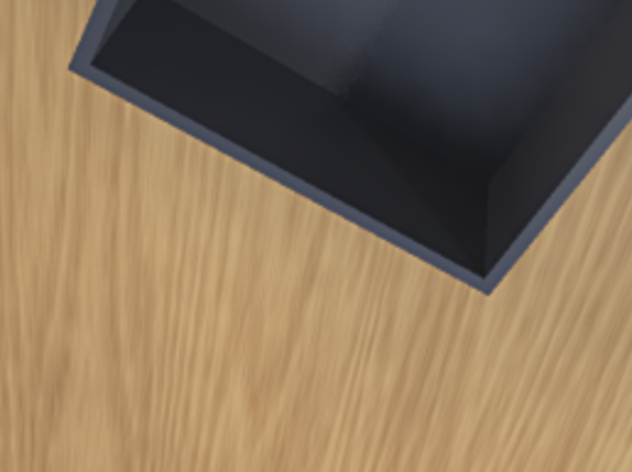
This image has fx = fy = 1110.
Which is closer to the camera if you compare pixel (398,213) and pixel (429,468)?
pixel (398,213)
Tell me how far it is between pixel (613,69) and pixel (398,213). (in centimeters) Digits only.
5.5
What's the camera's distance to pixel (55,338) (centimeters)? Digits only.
32.7
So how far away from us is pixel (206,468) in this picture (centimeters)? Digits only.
34.8
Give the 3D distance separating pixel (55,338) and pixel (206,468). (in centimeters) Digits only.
6.2
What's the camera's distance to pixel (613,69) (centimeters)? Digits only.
22.9
